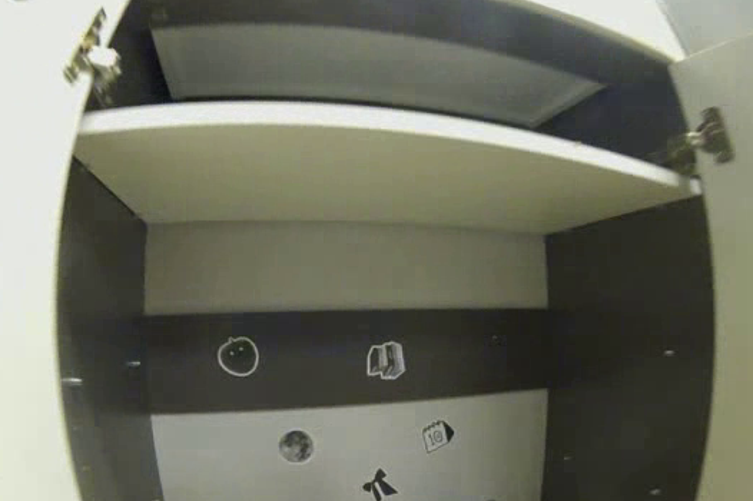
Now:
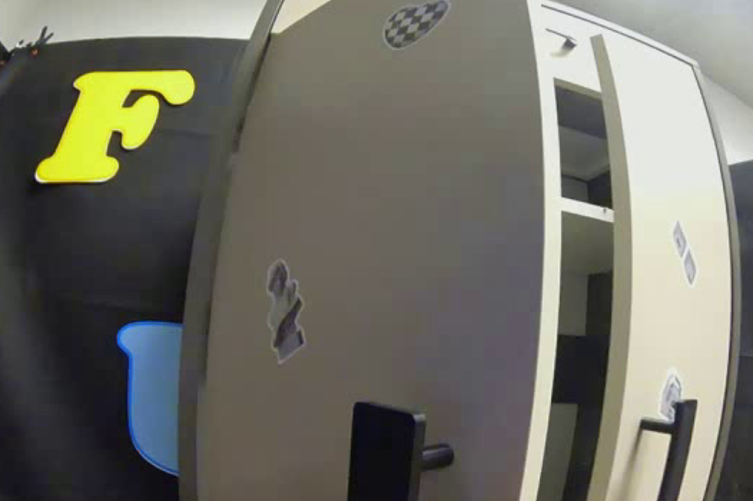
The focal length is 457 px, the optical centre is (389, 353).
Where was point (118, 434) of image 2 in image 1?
hidden
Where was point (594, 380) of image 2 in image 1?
[571, 359]
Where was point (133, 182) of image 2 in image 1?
hidden
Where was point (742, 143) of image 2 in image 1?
hidden
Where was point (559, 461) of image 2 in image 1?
[538, 456]
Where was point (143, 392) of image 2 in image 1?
hidden
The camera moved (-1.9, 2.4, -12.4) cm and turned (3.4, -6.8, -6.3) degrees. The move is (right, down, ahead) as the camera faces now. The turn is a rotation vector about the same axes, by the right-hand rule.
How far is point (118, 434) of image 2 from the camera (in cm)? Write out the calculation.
Same point in image 1: hidden, so can't triangulate
Depth by eye ~ 81.7 cm
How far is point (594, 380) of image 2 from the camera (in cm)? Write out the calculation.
Same point in image 1: (571, 359)
Lens distortion: too large to triangulate
Depth by eye ~ 63.7 cm
